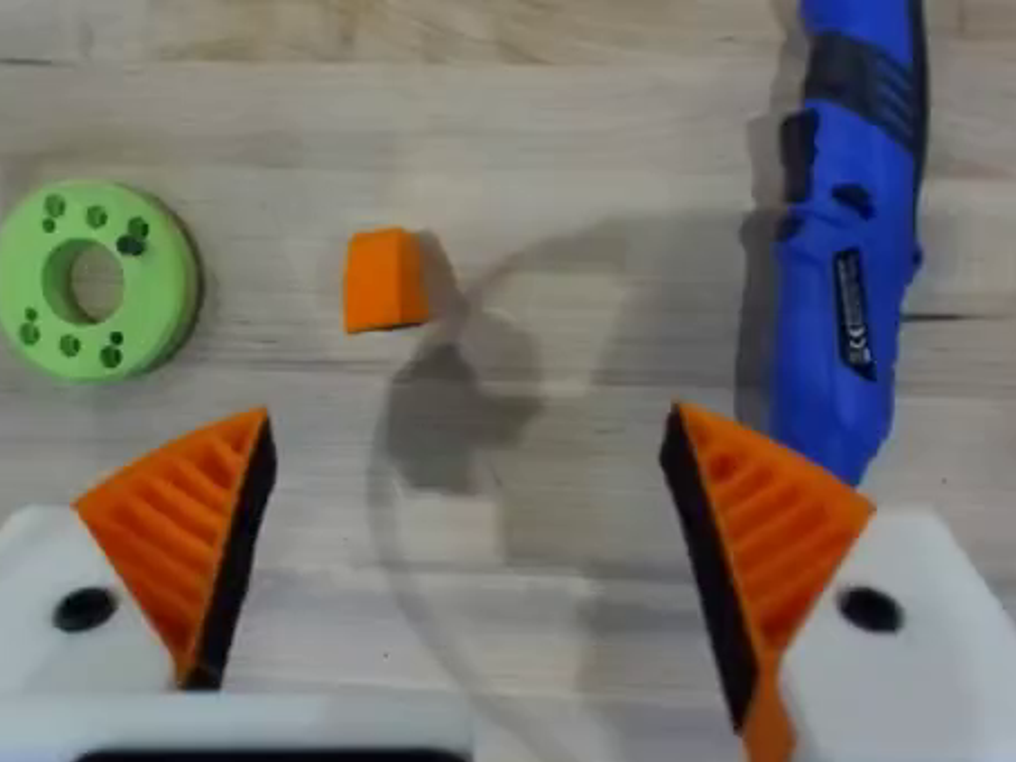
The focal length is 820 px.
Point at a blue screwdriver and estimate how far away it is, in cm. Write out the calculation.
Position in the image: (853, 225)
Endpoints: (776, 228), (920, 246)
Size in the image = √((920 − 776)² + (246 − 228)²) = 145 px
Real size ≈ 5.4 cm
Depth = focal length × real size / size in the image = 820 × 5.4 / 145 = 30.5 cm
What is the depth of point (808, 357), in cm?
31.8
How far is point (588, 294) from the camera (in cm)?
36.1
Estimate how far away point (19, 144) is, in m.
0.376
